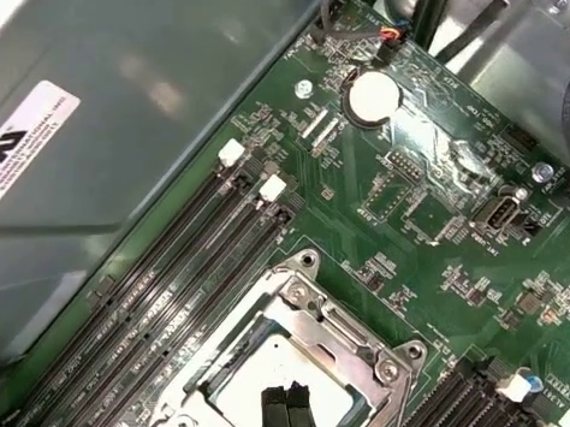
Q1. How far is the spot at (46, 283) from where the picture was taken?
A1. It's roughly 16.8 centimeters from the lens.

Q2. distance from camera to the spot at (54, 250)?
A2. I'd estimate 14.1 centimeters.

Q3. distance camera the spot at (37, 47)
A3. Estimated at 7.1 centimeters.

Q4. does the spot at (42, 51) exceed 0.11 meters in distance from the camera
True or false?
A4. false

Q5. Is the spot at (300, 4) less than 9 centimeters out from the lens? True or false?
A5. false

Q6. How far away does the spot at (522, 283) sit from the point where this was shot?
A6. It's 19.6 centimeters away.

